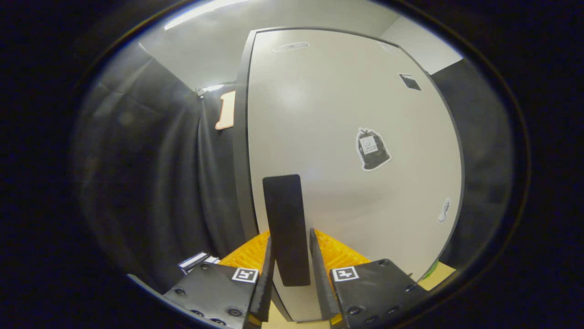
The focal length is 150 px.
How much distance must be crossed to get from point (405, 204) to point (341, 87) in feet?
0.563

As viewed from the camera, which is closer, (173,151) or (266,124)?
(266,124)

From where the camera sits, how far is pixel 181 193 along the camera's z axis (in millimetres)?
617

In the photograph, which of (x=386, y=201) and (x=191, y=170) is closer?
(x=386, y=201)

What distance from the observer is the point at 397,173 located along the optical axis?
0.442 feet

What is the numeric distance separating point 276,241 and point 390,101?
0.213 m

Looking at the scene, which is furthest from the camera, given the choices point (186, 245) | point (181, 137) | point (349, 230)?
point (181, 137)

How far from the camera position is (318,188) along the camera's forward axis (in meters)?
0.134

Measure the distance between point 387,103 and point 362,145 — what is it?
0.081 meters

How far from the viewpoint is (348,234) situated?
0.131m

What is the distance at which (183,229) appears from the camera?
56.2 cm

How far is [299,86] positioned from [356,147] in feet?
0.329

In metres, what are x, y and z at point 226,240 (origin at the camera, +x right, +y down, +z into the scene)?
(-0.387, 0.444, 0.682)

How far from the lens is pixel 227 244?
0.681 metres

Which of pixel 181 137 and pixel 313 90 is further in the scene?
pixel 181 137

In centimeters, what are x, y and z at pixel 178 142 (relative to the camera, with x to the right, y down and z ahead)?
(-63.5, -17.0, 60.8)

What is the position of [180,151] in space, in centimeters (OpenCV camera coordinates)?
(-62.8, -11.8, 63.2)

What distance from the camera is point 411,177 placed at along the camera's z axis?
0.134m

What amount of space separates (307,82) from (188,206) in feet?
2.800

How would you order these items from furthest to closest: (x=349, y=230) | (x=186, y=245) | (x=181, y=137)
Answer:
(x=181, y=137), (x=186, y=245), (x=349, y=230)

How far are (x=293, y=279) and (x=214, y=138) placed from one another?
834mm

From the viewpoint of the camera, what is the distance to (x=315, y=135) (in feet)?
0.455

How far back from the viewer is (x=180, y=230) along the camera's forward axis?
1.786 feet
